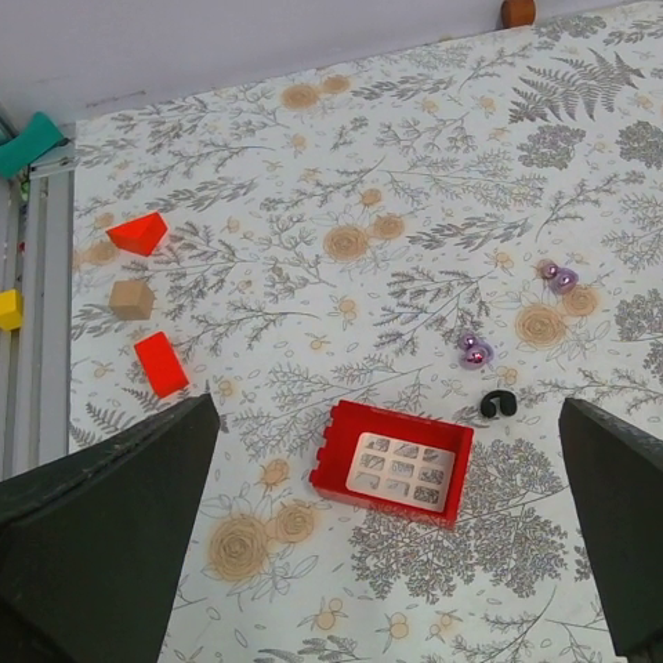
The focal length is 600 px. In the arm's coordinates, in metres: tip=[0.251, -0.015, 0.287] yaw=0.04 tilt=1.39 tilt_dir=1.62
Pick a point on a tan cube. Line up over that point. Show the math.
Tan cube: at (131, 300)
Going straight down, the gripper lands at: (414, 576)
Gap right in the picture ≈ -0.225 m
Gap up in the picture ≈ 0.206 m
Picture right, in the arm's axes = (cos(yaw), sin(yaw)) = (cos(0.04), sin(0.04)) = (0.999, 0.040)
Picture up, in the arm's axes = (-sin(yaw), cos(yaw)) = (-0.040, 0.999)
Move = gap right * picture right + gap up * picture up = -0.225 * (0.999, 0.040) + 0.206 * (-0.040, 0.999) = (-0.233, 0.197) m
New position = tip + move = (0.251, -0.015) + (-0.233, 0.197) = (0.018, 0.182) m
Length of the move = sqrt((-0.233)^2 + 0.197^2) = 0.305 m
Lined up before moving (within 0.02 m)? 0.305 >= 0.02, so no
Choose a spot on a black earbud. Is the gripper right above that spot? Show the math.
Black earbud: at (504, 397)
Going straight down, the gripper lands at: (414, 576)
Gap right in the picture ≈ 0.069 m
Gap up in the picture ≈ 0.122 m
Picture right, in the arm's axes = (cos(yaw), sin(yaw)) = (cos(0.04), sin(0.04)) = (0.999, 0.040)
Picture up, in the arm's axes = (-sin(yaw), cos(yaw)) = (-0.040, 0.999)
Move = gap right * picture right + gap up * picture up = 0.069 * (0.999, 0.040) + 0.122 * (-0.040, 0.999) = (0.064, 0.125) m
New position = tip + move = (0.251, -0.015) + (0.064, 0.125) = (0.315, 0.110) m
Length of the move = sqrt(0.064^2 + 0.125^2) = 0.140 m
Lined up (within 0.02 m)? 0.140 >= 0.02, so no
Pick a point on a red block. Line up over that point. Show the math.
Red block: at (134, 235)
Going straight down, the gripper lands at: (414, 576)
Gap right in the picture ≈ -0.240 m
Gap up in the picture ≈ 0.276 m
Picture right, in the arm's axes = (cos(yaw), sin(yaw)) = (cos(0.04), sin(0.04)) = (0.999, 0.040)
Picture up, in the arm's axes = (-sin(yaw), cos(yaw)) = (-0.040, 0.999)
Move = gap right * picture right + gap up * picture up = -0.240 * (0.999, 0.040) + 0.276 * (-0.040, 0.999) = (-0.251, 0.266) m
New position = tip + move = (0.251, -0.015) + (-0.251, 0.266) = (0.000, 0.251) m
Length of the move = sqrt((-0.251)^2 + 0.266^2) = 0.366 m
Lined up before moving (within 0.02 m)? 0.366 >= 0.02, so no
